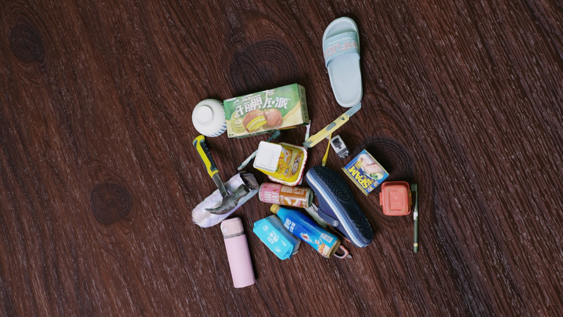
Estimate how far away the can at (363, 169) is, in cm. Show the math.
Edges: (353, 158), (378, 185)
Actual span across the line of sight ≈ 10.0 cm
Apparent span = sqrt((378 - 353)^2 + (185 - 158)^2) = 37 px
Focal length ≈ 400 px
Distance = focal length * actual span / apparent span = 400 * 10.0 / 37 = 108.1 cm
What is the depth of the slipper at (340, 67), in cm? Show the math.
Edges: (339, 17), (344, 107)
Actual span across the line of sight ≈ 24.5 cm
Apparent span = sqrt((344 - 339)^2 + (107 - 17)^2) = 90 px
Distance = focal length * actual span / apparent span = 400 * 24.5 / 90 = 108.9 cm
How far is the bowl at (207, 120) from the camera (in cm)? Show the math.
Edges: (209, 98), (209, 136)
Actual span across the line of sight ≈ 11.5 cm
Apparent span = 136 - 98 = 38 px
Distance = focal length * actual span / apparent span = 400 * 11.5 / 38 = 121.1 cm
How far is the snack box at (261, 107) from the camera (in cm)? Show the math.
Edges: (225, 119), (306, 103)
Actual span across the line of sight ≈ 23.9 cm
Apparent span = sqrt((306 - 225)^2 + (119 - 103)^2) = 83 px
Distance = focal length * actual span / apparent span = 400 * 23.9 / 83 = 115.2 cm
